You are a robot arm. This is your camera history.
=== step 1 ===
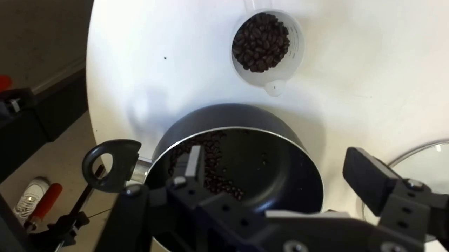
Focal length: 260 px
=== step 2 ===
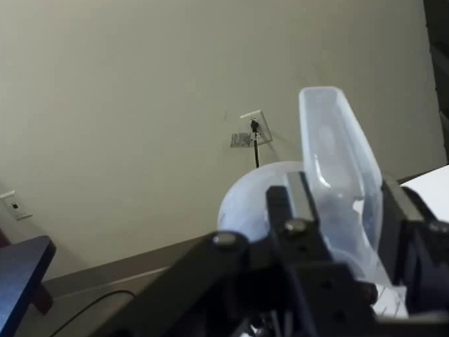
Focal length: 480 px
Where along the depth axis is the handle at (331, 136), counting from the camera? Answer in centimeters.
18.7 centimeters.
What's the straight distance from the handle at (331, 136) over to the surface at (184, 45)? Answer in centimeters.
123.3 centimeters.
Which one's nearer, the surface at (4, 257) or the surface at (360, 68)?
The surface at (4, 257).
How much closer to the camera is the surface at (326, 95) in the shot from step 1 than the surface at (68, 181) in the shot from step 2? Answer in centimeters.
127.9 centimeters.
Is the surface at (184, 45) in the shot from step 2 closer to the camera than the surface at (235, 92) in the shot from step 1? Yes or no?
No.
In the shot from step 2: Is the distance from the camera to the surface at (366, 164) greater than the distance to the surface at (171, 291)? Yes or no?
Yes.
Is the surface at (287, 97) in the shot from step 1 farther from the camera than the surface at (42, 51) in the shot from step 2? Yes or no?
No.
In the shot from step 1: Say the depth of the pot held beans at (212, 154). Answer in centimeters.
44.4 centimeters.
